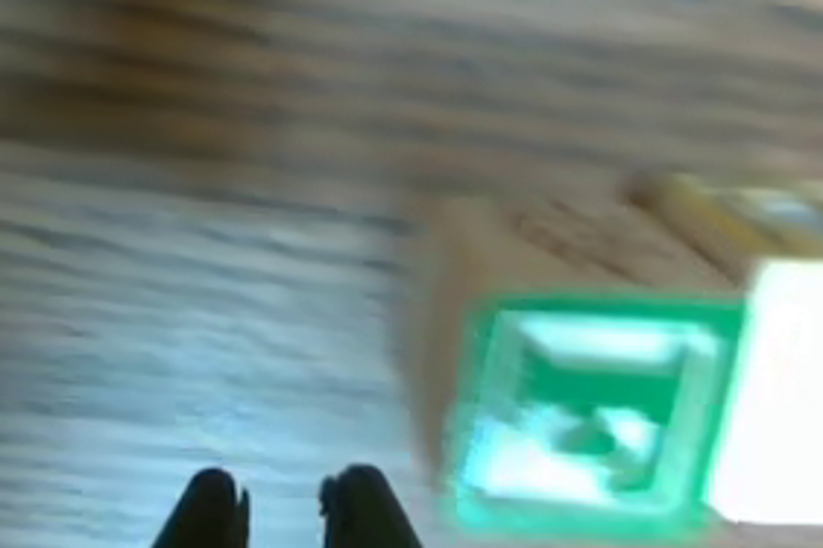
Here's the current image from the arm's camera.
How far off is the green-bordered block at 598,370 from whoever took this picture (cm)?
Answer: 9.2 centimeters
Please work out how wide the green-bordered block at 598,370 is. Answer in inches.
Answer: 1.0 inches
